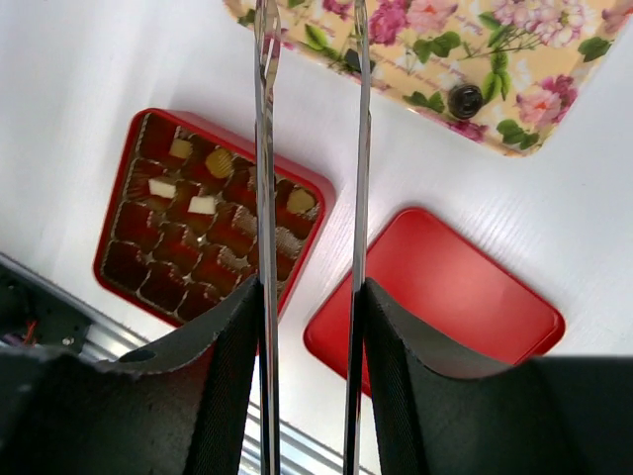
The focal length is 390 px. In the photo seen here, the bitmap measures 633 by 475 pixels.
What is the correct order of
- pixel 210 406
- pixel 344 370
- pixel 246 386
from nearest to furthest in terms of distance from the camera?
1. pixel 210 406
2. pixel 246 386
3. pixel 344 370

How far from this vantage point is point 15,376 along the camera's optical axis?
0.112 ft

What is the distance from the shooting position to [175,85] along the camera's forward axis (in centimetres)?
36.8

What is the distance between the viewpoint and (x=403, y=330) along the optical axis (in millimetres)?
94

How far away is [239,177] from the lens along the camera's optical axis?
0.35 m

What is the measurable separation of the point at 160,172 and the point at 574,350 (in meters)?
0.42

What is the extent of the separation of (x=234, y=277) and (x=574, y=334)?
31.6cm

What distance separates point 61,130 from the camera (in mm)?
404

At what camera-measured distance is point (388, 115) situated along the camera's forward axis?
0.34m

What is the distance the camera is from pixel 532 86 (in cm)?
30.6

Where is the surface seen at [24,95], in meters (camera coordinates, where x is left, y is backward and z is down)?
(0.309, -0.402, -0.149)

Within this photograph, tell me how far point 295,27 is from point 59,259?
1.207ft

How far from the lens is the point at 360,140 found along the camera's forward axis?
340 millimetres

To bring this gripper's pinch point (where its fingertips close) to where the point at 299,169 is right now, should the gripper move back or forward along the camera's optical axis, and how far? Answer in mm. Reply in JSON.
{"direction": "forward", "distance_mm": 188}

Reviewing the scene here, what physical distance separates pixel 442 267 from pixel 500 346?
9.6 cm

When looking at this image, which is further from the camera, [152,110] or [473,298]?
[473,298]

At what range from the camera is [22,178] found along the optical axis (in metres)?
0.43

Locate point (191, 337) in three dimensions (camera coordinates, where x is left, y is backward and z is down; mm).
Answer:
(29, -88, 23)

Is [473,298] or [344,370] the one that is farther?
[344,370]

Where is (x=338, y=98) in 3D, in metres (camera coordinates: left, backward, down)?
(-0.018, -0.340, -0.122)

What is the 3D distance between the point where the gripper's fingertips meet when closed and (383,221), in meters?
0.22

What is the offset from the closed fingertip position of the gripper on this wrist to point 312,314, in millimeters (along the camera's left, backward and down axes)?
(3, -248, 61)

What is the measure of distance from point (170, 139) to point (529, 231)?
0.34 meters

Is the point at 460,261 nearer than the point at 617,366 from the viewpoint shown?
No

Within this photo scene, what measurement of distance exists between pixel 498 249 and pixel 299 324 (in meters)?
0.21

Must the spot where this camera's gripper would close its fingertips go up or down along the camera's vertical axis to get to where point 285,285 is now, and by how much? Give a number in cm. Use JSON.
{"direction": "down", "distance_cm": 2.4}

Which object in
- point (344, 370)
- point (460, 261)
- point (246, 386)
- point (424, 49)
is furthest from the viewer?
point (344, 370)
